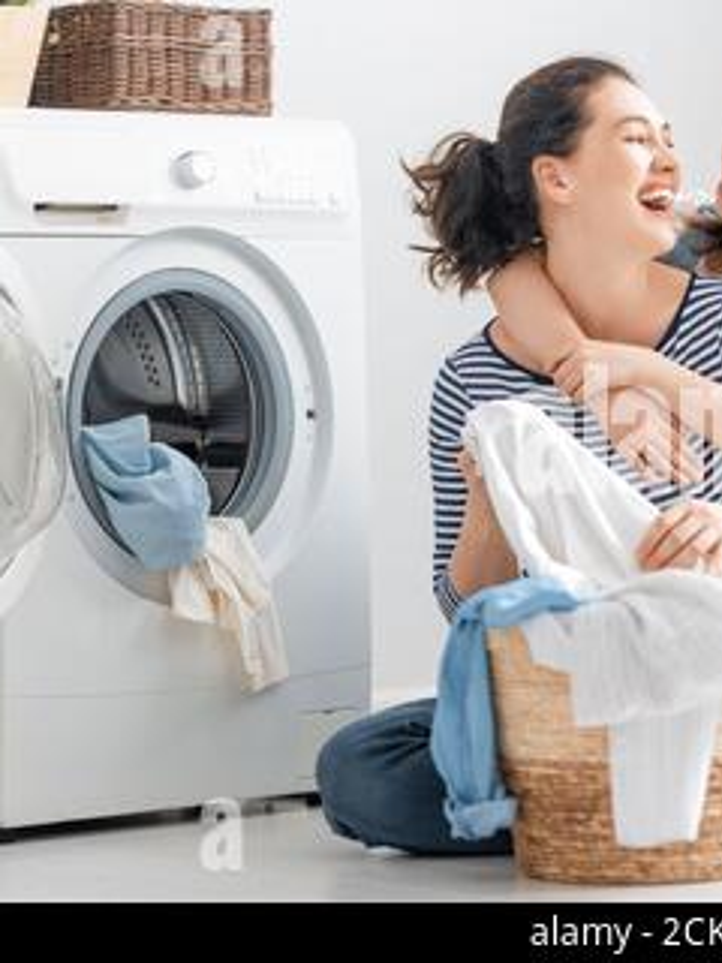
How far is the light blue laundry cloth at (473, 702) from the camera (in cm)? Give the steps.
Endpoints: (533, 577), (454, 839)
Physical size ≈ 24.9 cm
Size in the image = √((533 - 454)² + (839 - 577)²) = 274 px
Focal length ≈ 3940 px
Depth = focal length · physical size / size in the image = 3940 · 24.9 / 274 = 358.1 cm
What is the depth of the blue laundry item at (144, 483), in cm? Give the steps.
Endpoints: (121, 418), (187, 566)
Physical size ≈ 17.4 cm
Size in the image = √((187 - 121)² + (566 - 418)²) = 162 px
Depth = focal length · physical size / size in the image = 3940 · 17.4 / 162 = 423.2 cm
